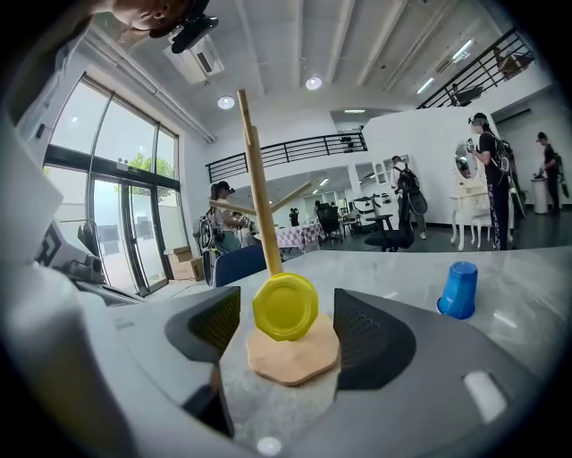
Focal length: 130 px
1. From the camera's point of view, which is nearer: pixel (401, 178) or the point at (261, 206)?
The point at (261, 206)
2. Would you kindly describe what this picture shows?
A gripper faces a wooden stand with a yellow object on a table, in a bright, high-ceilinged room where several people are standing in the background.
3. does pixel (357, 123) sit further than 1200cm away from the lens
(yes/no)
No
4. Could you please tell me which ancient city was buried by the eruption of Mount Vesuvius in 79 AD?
The Roman city of Pompeii was buried by that eruption, as was nearby Herculaneum.
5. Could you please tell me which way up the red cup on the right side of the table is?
It's actually blue, and it's upside down.
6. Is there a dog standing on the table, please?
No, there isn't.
